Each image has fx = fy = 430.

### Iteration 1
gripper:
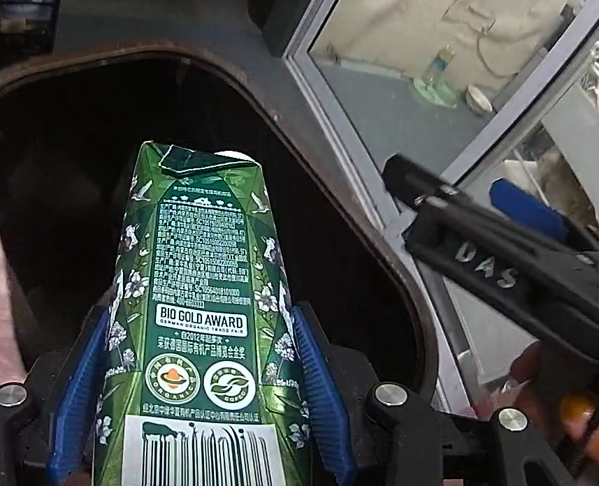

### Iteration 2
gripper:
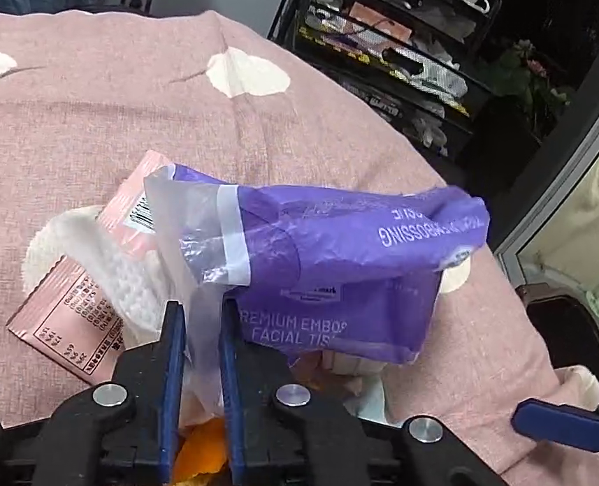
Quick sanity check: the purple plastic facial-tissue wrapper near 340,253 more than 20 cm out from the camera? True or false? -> False
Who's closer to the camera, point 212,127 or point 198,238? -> Point 198,238
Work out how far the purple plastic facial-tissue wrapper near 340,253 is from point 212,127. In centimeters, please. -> 16.2 cm
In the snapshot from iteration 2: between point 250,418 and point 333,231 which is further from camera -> Point 333,231
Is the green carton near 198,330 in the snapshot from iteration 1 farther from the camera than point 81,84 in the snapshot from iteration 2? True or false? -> False
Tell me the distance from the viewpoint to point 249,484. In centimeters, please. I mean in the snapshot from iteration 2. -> 6.8 cm
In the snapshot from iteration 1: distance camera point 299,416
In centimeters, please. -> 9.3 cm
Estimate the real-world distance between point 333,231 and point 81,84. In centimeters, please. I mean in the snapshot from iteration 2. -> 20.3 cm
